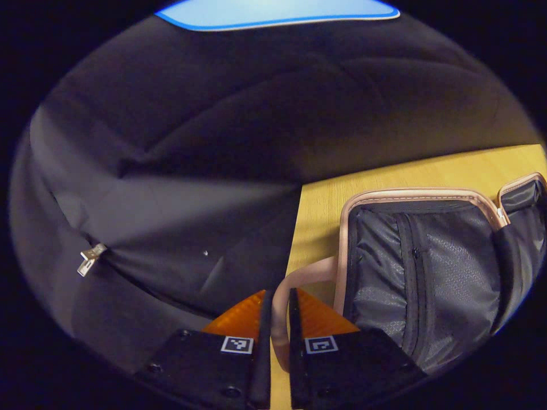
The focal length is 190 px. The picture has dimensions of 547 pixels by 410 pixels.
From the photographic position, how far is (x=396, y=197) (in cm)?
18.0

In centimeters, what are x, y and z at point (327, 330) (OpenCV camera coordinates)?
(3.0, 8.0, 7.6)

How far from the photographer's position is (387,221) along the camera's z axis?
0.180m

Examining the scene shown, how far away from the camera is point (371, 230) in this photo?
17.9 centimetres

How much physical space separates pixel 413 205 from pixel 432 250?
6.7 cm

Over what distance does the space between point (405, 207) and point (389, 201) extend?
24 mm

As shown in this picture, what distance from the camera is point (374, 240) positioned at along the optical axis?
6.85 inches

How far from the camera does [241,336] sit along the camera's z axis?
0.242ft

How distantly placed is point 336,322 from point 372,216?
0.146 m

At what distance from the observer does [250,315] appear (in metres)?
0.098

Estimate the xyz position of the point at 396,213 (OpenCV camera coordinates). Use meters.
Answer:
(0.147, 0.011, 0.182)

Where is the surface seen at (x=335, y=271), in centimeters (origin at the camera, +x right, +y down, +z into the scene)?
(6.3, 7.8, 16.9)

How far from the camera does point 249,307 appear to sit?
10.7 cm

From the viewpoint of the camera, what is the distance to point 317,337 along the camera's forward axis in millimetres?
69

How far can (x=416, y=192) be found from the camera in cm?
16.9
